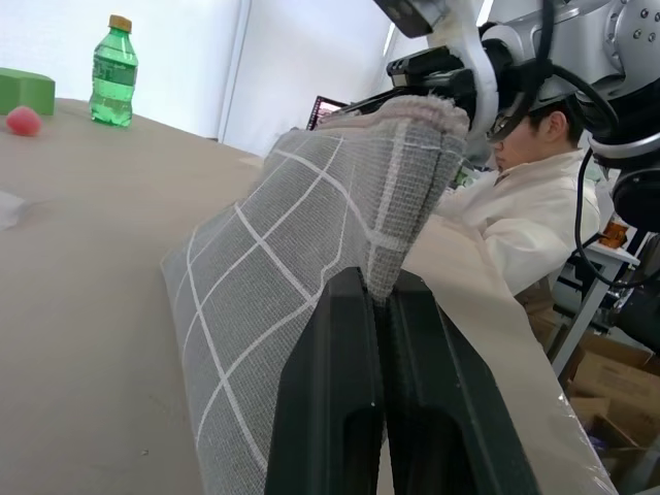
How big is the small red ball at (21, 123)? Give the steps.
Physical size ≈ 3.2 cm
Endpoints: (13, 132), (34, 112)
Apparent size = √((34 − 13)² + (132 − 112)²) = 29 px
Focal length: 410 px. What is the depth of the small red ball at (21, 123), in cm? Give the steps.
Distance = focal length × physical size ÷ apparent size = 410 × 3.2 ÷ 29 = 45.2 cm
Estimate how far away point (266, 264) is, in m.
0.15
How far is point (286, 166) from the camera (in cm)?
17.3
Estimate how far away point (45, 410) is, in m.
0.14
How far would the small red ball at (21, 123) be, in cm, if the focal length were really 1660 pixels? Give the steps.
Distance = focal length × physical size ÷ apparent size = 1660 × 3.2 ÷ 29 = 183.2 cm
